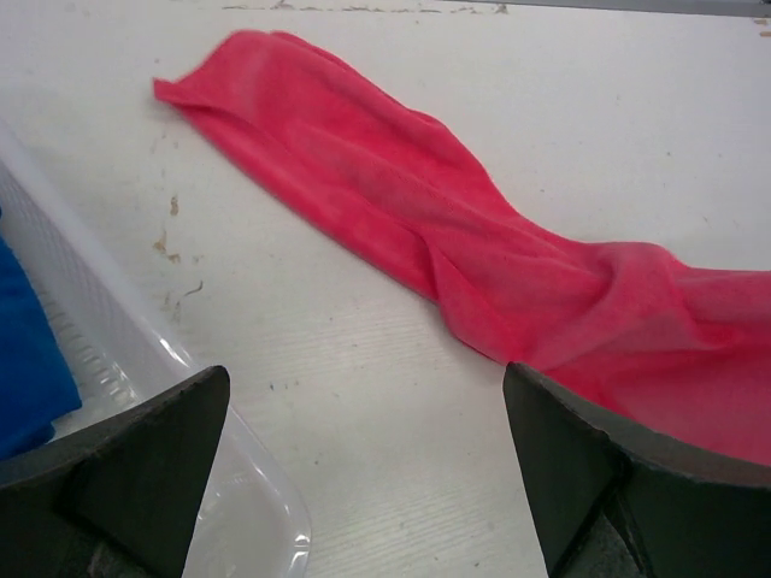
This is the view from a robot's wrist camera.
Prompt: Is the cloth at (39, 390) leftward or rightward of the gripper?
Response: Left

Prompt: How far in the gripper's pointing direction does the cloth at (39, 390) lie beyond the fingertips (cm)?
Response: 5.0 cm

